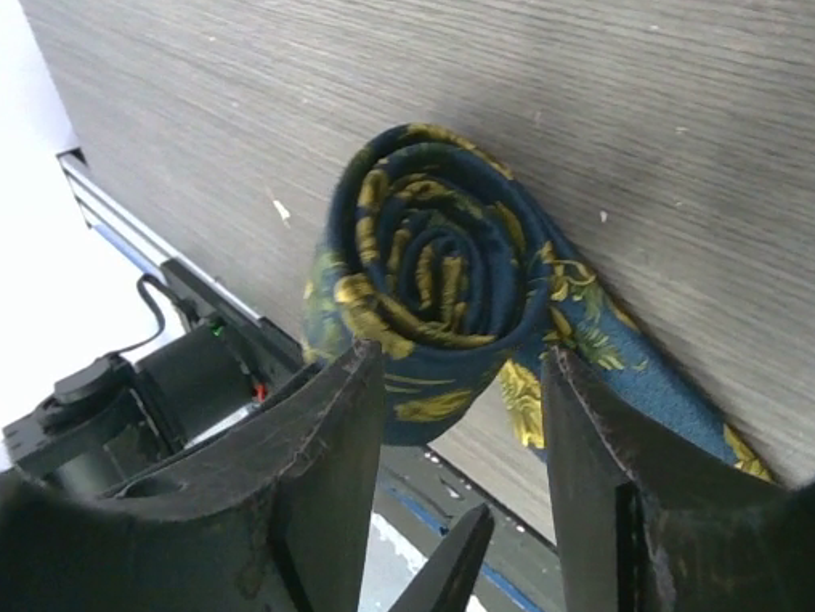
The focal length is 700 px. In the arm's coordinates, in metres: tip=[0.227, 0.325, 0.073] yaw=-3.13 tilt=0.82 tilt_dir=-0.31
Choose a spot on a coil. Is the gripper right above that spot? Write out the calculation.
Coil: at (437, 243)
Spot straight below the gripper: (632, 243)
Error right in the image: about -0.040 m
Error up in the image: about -0.004 m
Image right, in the arm's axes = (cos(yaw), sin(yaw)) = (cos(-3.13), sin(-3.13)) = (-1.000, -0.012)
Image up, in the arm's axes = (-sin(yaw), cos(yaw)) = (0.012, -1.000)
Move = error right * image right + error up * image up = -0.040 * (-1.000, -0.012) + (-0.004) * (0.012, -1.000) = (0.040, 0.004) m
New position = tip + move = (0.227, 0.325) + (0.040, 0.004) = (0.267, 0.329) m
Length of the move = sqrt(0.040^2 + 0.004^2) = 0.040 m
Lined up (within 0.02 m)? 0.040 >= 0.02, so no
